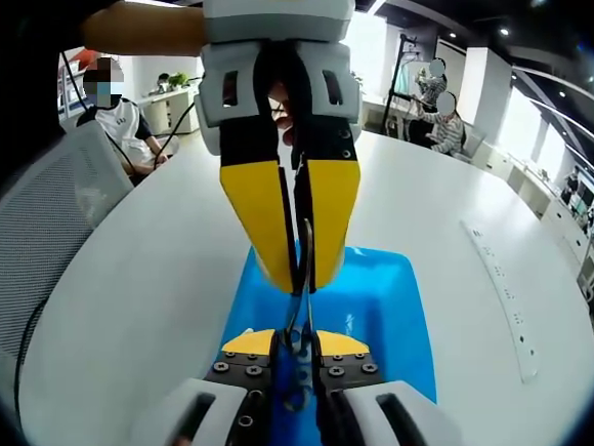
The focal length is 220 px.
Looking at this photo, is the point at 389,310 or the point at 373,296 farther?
the point at 373,296

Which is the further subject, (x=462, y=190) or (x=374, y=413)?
(x=462, y=190)

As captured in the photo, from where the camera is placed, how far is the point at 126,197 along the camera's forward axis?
27.5 centimetres

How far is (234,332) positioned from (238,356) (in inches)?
1.38

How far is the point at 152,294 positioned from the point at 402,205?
1.153 ft

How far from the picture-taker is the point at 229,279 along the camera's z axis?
18.6 centimetres

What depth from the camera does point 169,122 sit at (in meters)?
2.932

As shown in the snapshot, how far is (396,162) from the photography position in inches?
18.18

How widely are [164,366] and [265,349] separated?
4.12 inches

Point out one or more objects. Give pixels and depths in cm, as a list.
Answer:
- container [377, 302]: 16.9 cm
- thin metal tweezers [304, 275]: 7.5 cm

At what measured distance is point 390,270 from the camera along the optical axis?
15.7 cm

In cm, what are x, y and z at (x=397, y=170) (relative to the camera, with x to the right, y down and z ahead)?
(21.7, -11.5, 42.4)

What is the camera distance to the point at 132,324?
132 mm

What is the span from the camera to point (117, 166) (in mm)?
266

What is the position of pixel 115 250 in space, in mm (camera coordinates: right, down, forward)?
(-218, 30, 191)

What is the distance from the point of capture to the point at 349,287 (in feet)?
0.568

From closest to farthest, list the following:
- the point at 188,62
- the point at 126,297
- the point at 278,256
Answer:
1. the point at 278,256
2. the point at 126,297
3. the point at 188,62

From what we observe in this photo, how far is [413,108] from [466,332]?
2.195m
